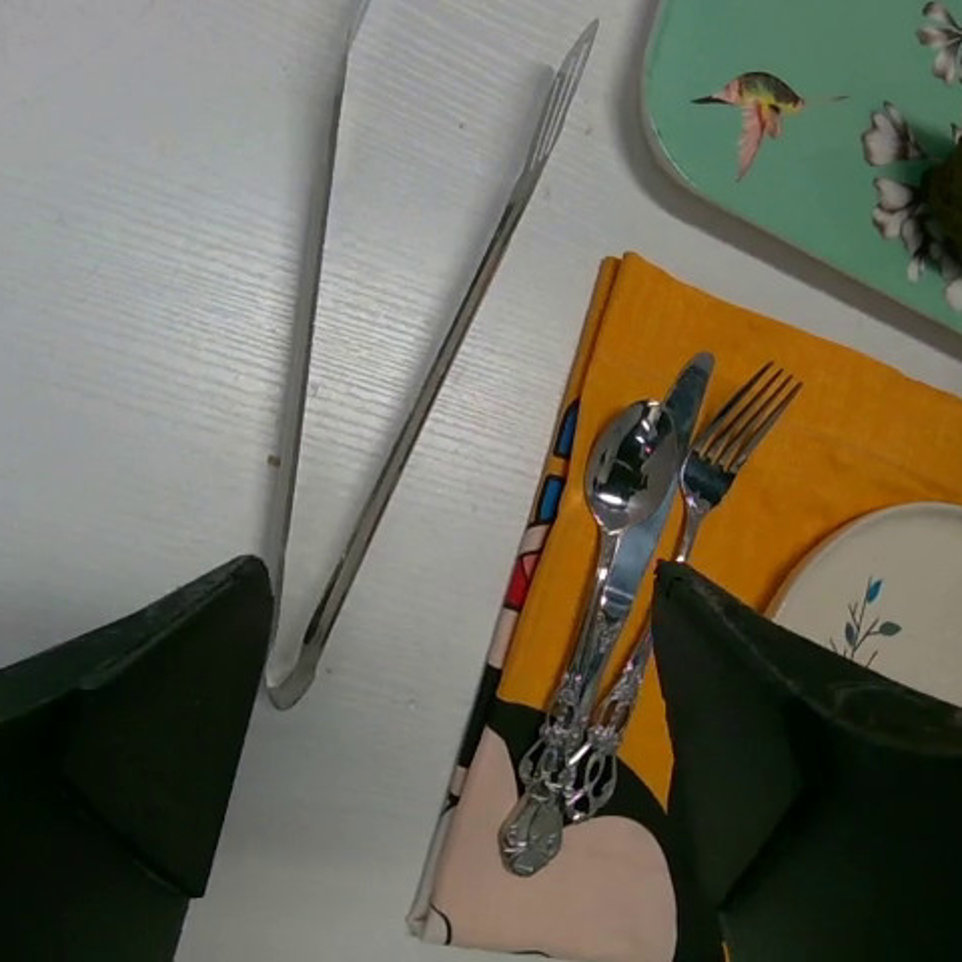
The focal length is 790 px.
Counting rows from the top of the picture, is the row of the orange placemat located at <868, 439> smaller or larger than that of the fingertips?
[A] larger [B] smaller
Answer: [B]
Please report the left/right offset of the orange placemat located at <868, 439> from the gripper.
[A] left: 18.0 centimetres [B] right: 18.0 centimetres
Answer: [B]
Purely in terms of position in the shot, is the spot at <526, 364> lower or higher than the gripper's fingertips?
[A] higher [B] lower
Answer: [A]
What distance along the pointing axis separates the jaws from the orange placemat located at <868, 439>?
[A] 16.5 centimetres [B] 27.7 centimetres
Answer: [A]
